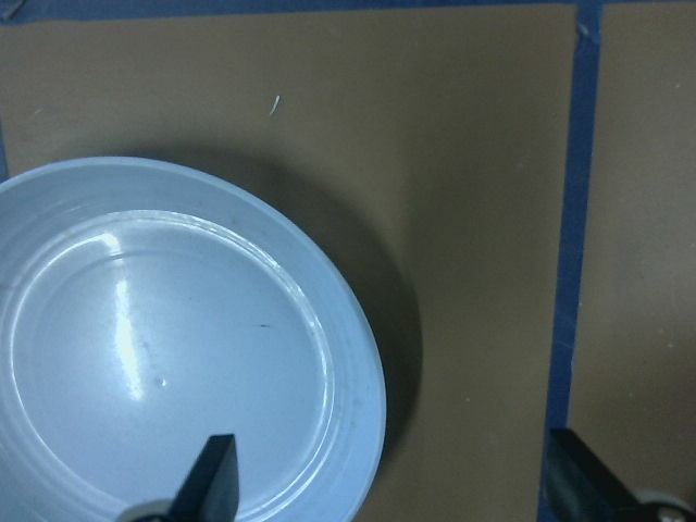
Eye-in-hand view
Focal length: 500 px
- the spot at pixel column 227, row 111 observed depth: 20.0 cm
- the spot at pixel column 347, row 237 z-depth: 20.9 cm
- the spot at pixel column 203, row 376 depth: 22.4 cm
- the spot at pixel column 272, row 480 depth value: 23.3 cm
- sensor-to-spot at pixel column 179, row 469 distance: 23.5 cm
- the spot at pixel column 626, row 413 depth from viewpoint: 22.3 cm
